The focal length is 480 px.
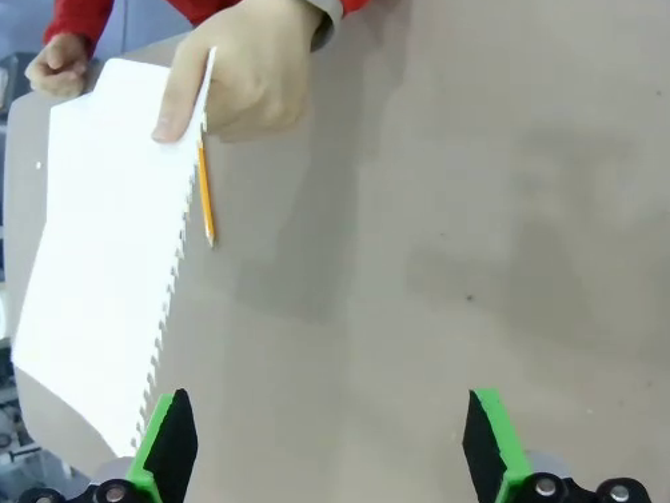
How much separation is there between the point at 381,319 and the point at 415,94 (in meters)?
0.182

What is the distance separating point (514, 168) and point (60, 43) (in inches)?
21.60

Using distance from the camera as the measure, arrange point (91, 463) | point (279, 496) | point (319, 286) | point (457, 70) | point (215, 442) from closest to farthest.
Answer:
point (457, 70) < point (319, 286) < point (279, 496) < point (215, 442) < point (91, 463)

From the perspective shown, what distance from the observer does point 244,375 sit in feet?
1.512

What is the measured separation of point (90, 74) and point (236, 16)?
0.403m

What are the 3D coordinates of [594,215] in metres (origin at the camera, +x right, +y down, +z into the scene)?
(0.183, -0.026, 0.308)

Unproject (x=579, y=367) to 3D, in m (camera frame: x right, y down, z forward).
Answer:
(0.180, 0.084, 0.318)

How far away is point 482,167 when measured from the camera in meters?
0.345

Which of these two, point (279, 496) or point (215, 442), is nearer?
point (279, 496)

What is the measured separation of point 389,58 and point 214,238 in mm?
235

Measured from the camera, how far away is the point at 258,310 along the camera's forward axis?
0.448 meters

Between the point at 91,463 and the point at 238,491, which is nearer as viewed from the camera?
the point at 238,491

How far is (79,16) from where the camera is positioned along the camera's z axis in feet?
1.792

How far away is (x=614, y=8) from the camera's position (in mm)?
285

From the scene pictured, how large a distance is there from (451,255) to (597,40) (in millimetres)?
199

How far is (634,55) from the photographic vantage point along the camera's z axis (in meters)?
0.283

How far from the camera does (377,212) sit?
38.6cm

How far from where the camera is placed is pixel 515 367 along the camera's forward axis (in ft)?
1.118

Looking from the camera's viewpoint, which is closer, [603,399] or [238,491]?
[603,399]

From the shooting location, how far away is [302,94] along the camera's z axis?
1.004 ft

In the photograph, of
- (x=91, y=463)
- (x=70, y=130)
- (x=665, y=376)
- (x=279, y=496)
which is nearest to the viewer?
(x=665, y=376)

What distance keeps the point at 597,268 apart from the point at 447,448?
0.612 feet

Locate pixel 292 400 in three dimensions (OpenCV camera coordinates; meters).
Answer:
(-0.039, 0.139, 0.436)
